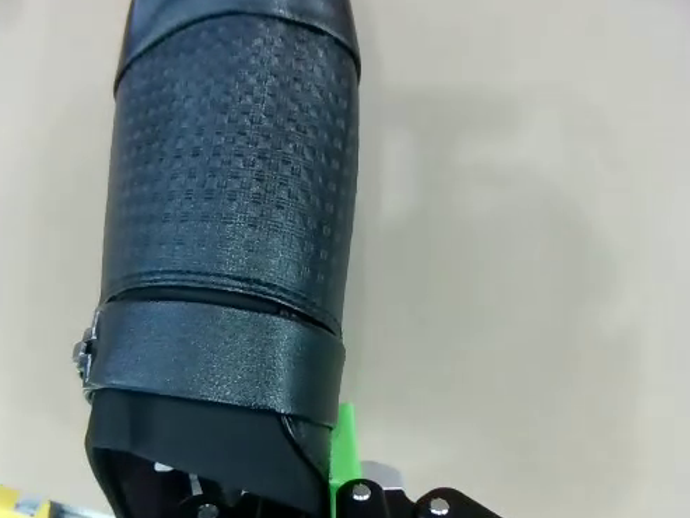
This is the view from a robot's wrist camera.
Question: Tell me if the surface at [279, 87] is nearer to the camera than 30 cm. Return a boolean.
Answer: true

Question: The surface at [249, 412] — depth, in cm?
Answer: 9.7 cm

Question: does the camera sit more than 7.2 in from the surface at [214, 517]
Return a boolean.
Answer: false

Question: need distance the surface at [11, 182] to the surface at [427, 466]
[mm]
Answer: 288 mm

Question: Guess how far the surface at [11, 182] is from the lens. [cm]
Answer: 24.1 cm

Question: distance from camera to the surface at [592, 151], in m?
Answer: 0.231 m

